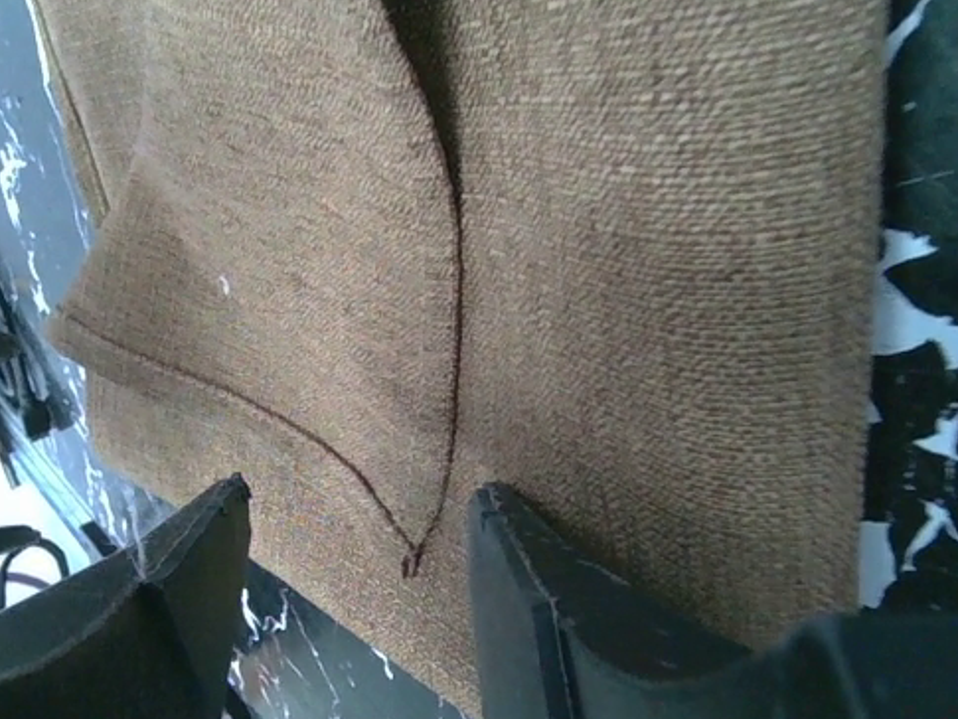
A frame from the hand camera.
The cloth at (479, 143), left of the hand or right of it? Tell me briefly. Right, no doubt.
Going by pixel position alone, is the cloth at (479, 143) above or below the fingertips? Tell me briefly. In the image, the cloth at (479, 143) is above the fingertips.
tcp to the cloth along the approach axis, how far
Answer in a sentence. It's 2.4 centimeters.
